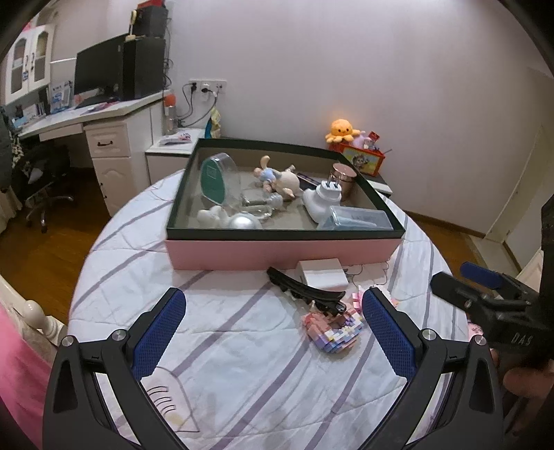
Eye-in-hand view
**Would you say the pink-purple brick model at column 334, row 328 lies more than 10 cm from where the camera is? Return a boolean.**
true

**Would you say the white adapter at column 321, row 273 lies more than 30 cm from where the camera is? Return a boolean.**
false

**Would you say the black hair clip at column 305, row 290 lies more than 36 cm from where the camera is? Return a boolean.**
false

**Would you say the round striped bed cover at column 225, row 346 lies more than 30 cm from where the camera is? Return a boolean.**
false

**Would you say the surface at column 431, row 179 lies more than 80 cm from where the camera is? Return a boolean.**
true

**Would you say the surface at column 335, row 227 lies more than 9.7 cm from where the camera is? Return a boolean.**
true

